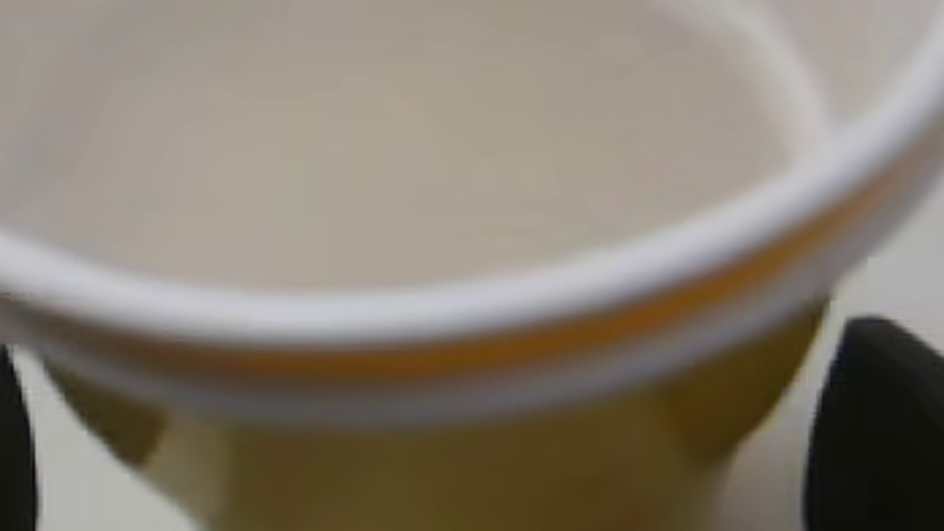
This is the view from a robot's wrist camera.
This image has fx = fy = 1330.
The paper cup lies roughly 5.1 centimeters from the fingertips.
